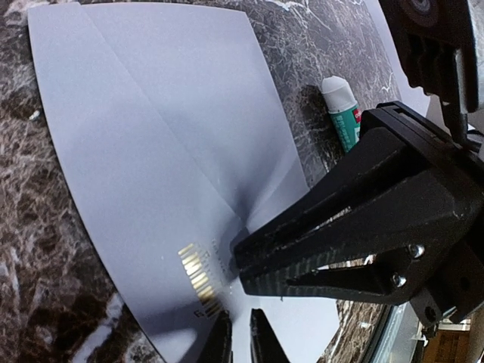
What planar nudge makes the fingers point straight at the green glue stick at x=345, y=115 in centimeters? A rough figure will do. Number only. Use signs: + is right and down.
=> 7, -6
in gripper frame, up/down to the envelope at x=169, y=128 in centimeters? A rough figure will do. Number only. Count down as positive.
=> -7
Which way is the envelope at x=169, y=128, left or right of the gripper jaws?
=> left
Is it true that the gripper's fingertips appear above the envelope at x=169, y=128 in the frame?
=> no
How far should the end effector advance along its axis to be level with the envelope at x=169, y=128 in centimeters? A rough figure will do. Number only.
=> 3
